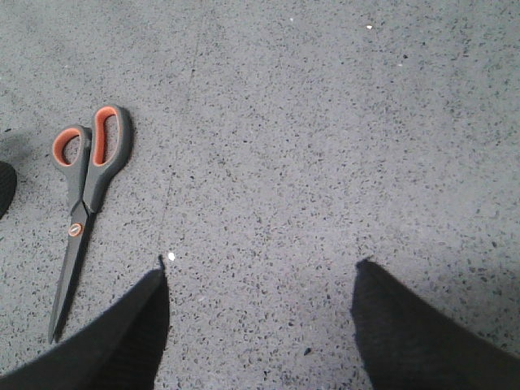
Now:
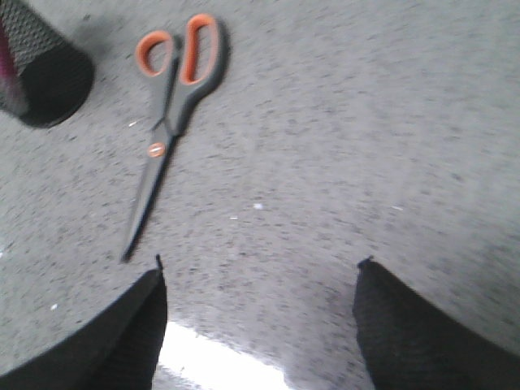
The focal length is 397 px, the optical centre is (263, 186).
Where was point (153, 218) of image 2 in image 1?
[78, 293]
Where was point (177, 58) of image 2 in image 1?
[89, 147]
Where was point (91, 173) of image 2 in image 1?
[19, 266]
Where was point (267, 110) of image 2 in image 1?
[171, 173]
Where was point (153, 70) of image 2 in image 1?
[70, 161]
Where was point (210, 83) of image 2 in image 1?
[119, 160]
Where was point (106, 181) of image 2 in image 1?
[33, 270]
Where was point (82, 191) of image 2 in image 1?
[12, 284]
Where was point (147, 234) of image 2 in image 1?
[74, 309]
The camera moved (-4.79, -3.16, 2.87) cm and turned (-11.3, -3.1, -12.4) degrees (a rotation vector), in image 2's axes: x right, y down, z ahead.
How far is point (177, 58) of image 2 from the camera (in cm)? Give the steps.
Same point in image 1: (89, 147)
Lens distortion: small
Without the rotation = (89, 147) rotated by (11.3, 3.1, 12.4) degrees = (127, 32)
Parallax in x = 127 - 177 = -50 px
Pixels from centre = 127 - 263 = -136 px
Depth = (focal length * move right - pixels from centre * move ahead) / parallax = (397 * (-4.79) - (-136) * 2.87) / (-50) = (-1901.63 - (-390.32)) / (-50) = -1511.31 / (-50) = 30.2 cm
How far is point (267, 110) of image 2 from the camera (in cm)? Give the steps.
Same point in image 1: (171, 173)
Lens distortion: small
Without the rotation = (171, 173) rotated by (11.3, 3.1, 12.4) degrees = (204, 76)
Parallax in x = 204 - 267 = -63 px
Pixels from centre = 204 - 263 = -59 px
Depth = (focal length * move right - pixels from centre * move ahead) / parallax = (397 * (-4.79) - (-59) * 2.87) / (-63) = (-1901.63 - (-169.33)) / (-63) = -1732.3 / (-63) = 27.5 cm
